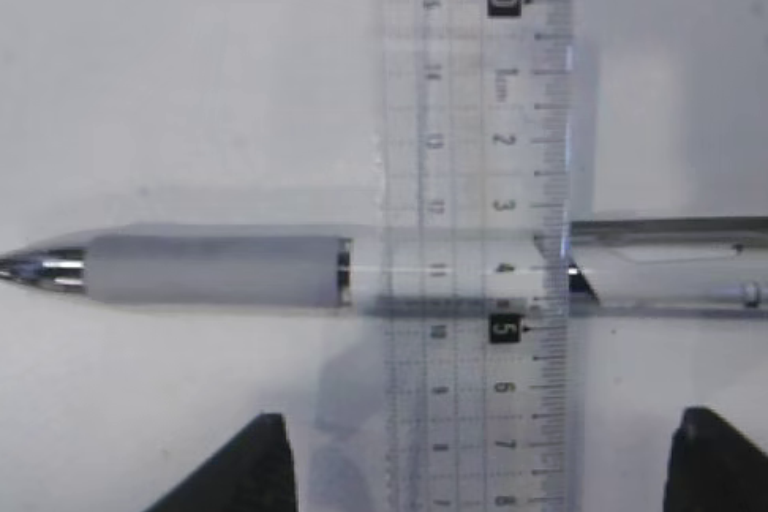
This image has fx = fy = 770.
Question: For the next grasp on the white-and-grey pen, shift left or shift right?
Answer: Right.

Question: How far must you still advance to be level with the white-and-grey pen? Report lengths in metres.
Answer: ~0.016 meters.

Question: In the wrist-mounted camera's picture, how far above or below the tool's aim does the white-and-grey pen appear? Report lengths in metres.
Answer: 0.021 meters up.

